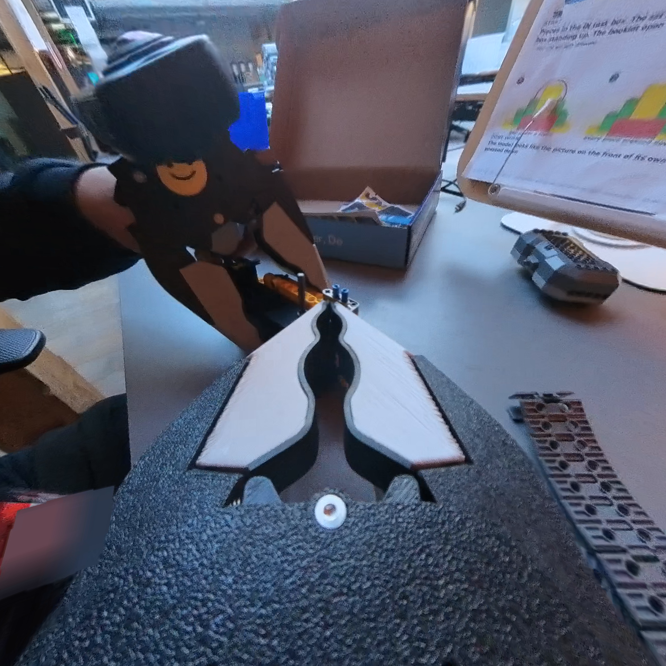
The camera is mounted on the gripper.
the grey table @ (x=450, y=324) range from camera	0.271 meters.
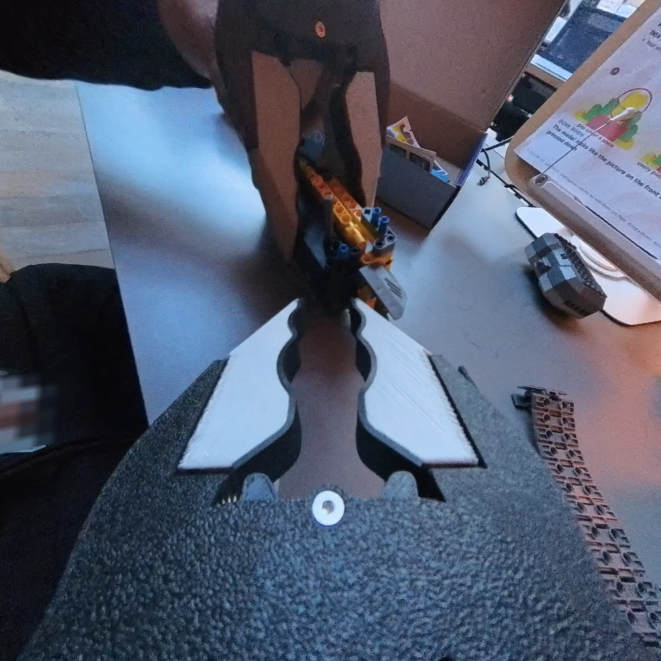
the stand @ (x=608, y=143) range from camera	0.300 meters.
